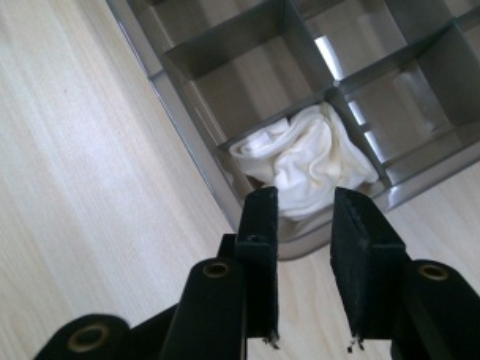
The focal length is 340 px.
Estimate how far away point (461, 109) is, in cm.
22.2
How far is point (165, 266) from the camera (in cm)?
23.3
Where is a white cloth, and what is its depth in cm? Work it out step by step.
Location: (300, 155)
Opposite edges: (281, 120), (325, 206)
Size in the image = √((325 - 281)² + (206 - 120)²) = 97 px
Physical size ≈ 5.5 cm
Distance = focal length × physical size / size in the image = 340 × 5.5 / 97 = 19.3 cm
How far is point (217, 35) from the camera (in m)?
0.192
